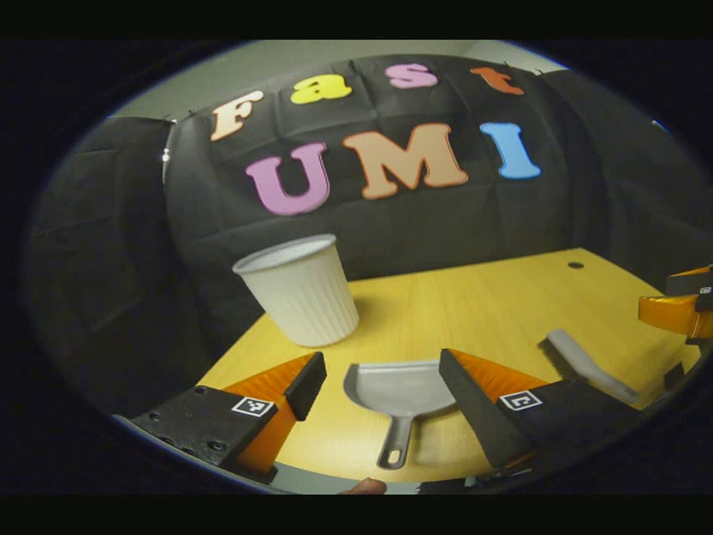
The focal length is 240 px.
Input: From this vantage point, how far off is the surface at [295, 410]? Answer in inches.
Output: It's roughly 4.0 inches from the lens.
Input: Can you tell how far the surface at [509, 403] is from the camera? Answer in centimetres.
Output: 6.5 centimetres.
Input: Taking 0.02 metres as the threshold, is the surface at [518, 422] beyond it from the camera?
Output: yes
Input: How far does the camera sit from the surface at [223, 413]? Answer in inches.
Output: About 2.6 inches.
